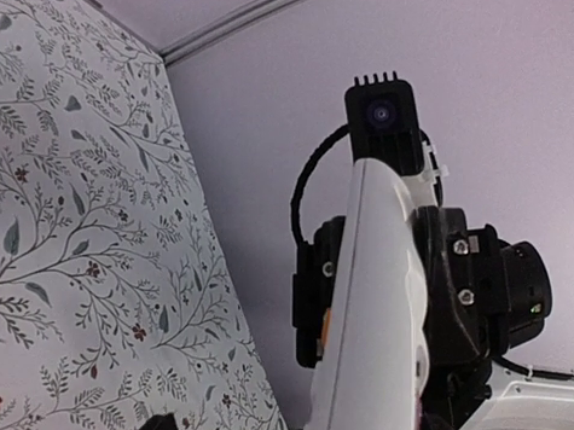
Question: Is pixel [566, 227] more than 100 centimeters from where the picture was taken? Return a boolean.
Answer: False

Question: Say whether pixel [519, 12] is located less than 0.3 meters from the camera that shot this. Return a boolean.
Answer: False

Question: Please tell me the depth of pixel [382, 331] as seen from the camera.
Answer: About 7.5 centimeters.

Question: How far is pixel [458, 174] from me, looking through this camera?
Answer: Depth: 62.1 centimeters.

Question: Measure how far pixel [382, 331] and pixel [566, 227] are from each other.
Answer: 66.3 centimeters

